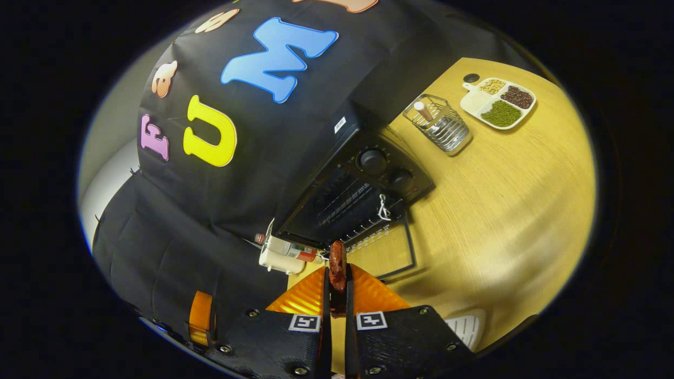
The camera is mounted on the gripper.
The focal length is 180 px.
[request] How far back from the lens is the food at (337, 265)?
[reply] approx. 10.7 cm
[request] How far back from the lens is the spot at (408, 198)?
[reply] approx. 29.2 cm
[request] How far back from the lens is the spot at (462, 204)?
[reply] approx. 21.6 cm
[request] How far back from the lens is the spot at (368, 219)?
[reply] approx. 31.4 cm
